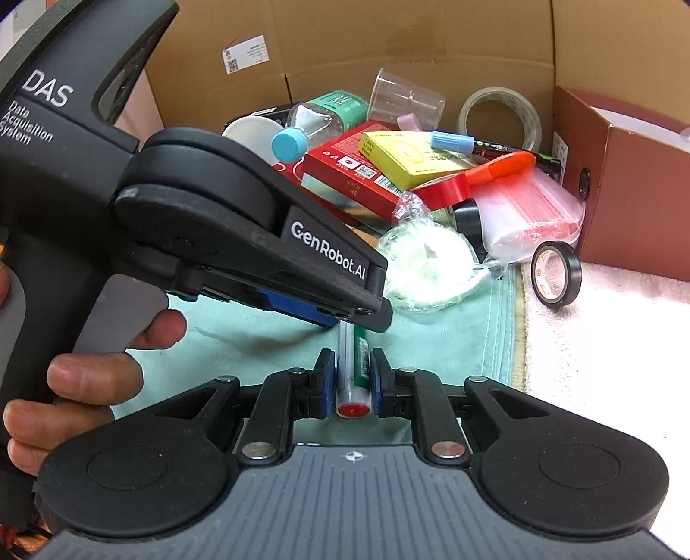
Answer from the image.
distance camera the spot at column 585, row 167 ~7.4 inches
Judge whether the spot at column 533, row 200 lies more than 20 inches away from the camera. nope
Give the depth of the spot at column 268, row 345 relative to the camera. ~7.5 inches
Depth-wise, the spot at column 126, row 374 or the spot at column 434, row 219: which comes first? the spot at column 126, row 374
